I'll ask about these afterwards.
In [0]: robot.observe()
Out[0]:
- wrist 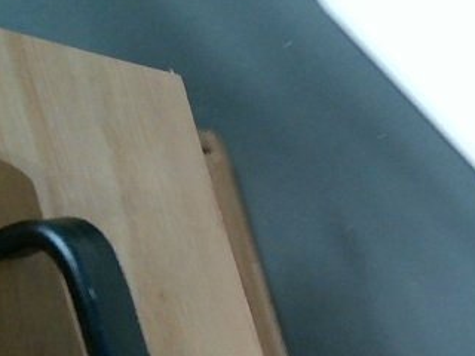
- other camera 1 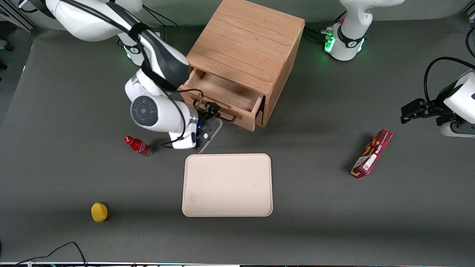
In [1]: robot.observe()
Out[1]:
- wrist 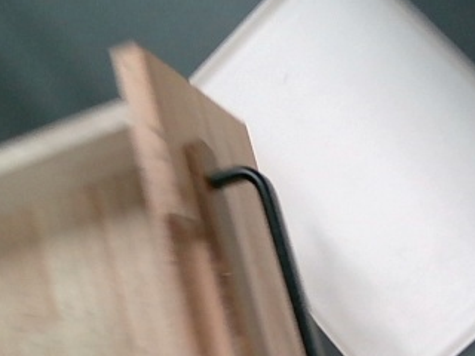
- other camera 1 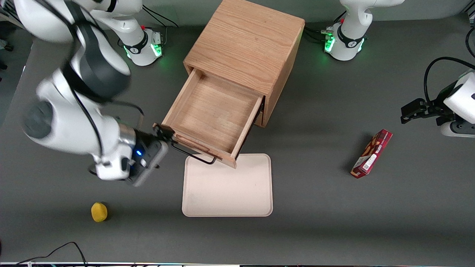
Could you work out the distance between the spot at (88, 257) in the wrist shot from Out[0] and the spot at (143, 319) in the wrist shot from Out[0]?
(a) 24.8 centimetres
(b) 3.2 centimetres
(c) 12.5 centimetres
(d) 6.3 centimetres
d
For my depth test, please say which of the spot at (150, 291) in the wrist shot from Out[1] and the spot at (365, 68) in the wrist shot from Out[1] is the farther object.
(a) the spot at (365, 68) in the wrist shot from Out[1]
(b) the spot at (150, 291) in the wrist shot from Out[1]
a
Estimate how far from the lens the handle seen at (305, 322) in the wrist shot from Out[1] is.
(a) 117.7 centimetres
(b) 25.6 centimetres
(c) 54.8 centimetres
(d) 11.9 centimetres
b
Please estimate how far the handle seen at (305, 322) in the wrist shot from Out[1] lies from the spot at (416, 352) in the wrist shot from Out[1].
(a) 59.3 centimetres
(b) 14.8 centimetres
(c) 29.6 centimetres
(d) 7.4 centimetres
c
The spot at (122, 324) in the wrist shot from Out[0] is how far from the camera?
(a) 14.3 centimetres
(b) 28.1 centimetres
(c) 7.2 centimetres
a
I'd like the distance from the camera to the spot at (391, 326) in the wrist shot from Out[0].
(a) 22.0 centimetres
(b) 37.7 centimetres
b
